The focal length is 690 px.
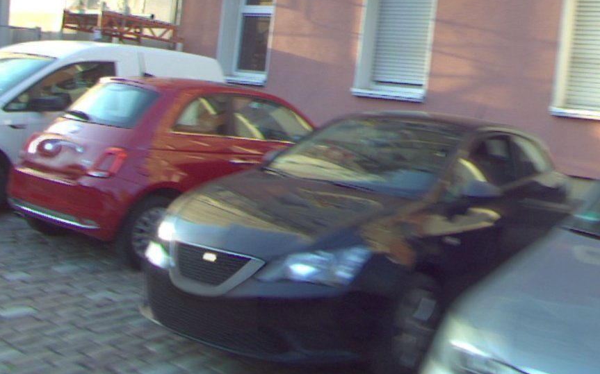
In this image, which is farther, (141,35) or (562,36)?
(141,35)

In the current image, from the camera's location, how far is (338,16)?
10842mm

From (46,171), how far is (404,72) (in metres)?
5.90

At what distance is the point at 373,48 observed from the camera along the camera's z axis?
10.8 metres

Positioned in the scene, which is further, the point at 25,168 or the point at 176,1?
the point at 176,1

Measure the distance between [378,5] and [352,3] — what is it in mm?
415

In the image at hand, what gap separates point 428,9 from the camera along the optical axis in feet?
33.2

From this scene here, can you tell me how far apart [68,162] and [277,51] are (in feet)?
21.0

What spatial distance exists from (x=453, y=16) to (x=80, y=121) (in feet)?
17.8

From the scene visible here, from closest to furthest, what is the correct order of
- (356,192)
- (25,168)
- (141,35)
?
1. (356,192)
2. (25,168)
3. (141,35)

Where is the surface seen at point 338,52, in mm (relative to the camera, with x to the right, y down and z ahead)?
(608, -2055, 10873)

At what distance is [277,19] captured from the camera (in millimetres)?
11765

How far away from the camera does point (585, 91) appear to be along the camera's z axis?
333 inches

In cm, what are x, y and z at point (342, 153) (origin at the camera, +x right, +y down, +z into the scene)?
(29, -22, 473)

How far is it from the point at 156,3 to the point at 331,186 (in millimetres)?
10514

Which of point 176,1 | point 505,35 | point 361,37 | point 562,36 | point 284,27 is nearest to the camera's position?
point 562,36

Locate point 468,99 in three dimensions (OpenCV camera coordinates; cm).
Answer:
(233, -117, 929)

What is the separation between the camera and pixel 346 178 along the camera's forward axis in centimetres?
450

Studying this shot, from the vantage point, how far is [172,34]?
12.9 metres

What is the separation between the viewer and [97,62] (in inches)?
316

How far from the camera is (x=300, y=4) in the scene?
37.3ft

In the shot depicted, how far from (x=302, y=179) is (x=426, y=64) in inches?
240
